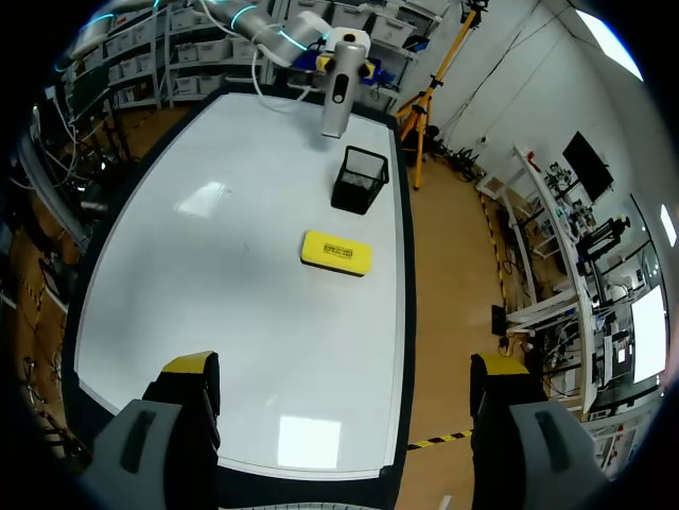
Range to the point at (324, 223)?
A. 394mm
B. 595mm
A. 394mm
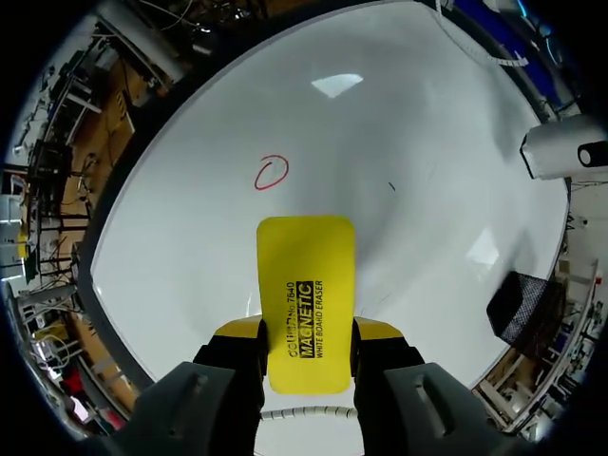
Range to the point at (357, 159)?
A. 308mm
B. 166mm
B. 166mm
